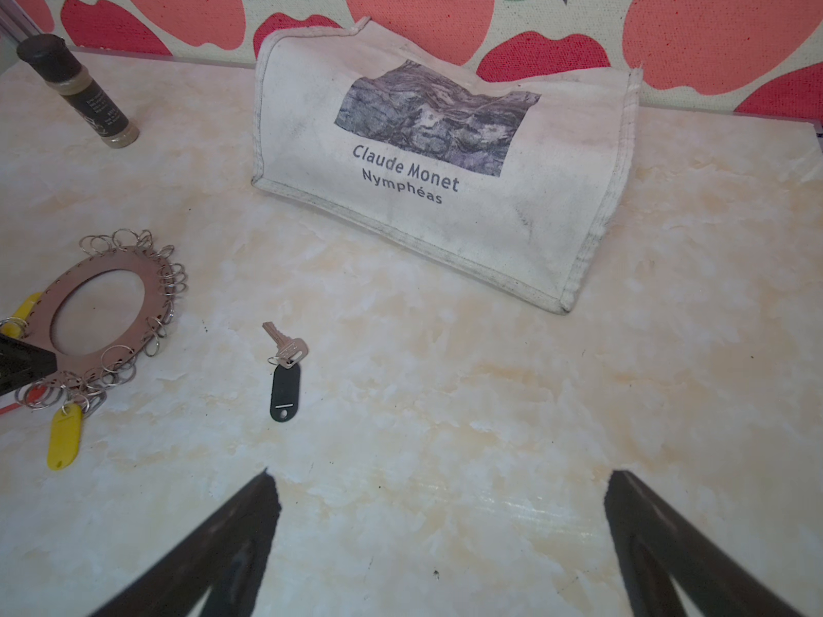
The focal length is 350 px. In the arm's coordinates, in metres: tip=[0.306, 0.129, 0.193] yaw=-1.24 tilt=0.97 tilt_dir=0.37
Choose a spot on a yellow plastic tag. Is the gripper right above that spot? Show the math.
Yellow plastic tag: pixel (67, 420)
Where the gripper would land: (451, 495)
Offset right in the image ≈ -0.324 m
Offset up in the image ≈ 0.052 m
Image right, in the arm's axes = (cos(yaw), sin(yaw)) = (cos(-1.24), sin(-1.24)) = (0.325, -0.946)
Image up, in the arm's axes = (-sin(yaw), cos(yaw)) = (0.946, 0.325)
Move = offset right × image right + offset up × image up = -0.324 × (0.325, -0.946) + 0.052 × (0.946, 0.325) = (-0.056, 0.323) m
Goal = tip + move = (0.306, 0.129) + (-0.056, 0.323) = (0.250, 0.452) m
Distance to move = √((-0.056)² + 0.323²) = 0.328 m
Lined up (within 0.02 m)? 0.328 ≥ 0.02, so no
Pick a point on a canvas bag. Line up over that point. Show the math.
Canvas bag: pixel (482, 172)
Where the gripper would land: (451, 495)
Offset right in the image ≈ 0.030 m
Offset up in the image ≈ 0.221 m
Image right, in the arm's axes = (cos(yaw), sin(yaw)) = (cos(-1.24), sin(-1.24)) = (0.325, -0.946)
Image up, in the arm's axes = (-sin(yaw), cos(yaw)) = (0.946, 0.325)
Move = offset right × image right + offset up × image up = 0.030 × (0.325, -0.946) + 0.221 × (0.946, 0.325) = (0.219, 0.043) m
Goal = tip + move = (0.306, 0.129) + (0.219, 0.043) = (0.525, 0.172) m
Distance to move = √(0.219² + 0.043²) = 0.223 m
Lined up already (within 0.02 m)? 0.223 ≥ 0.02, so no
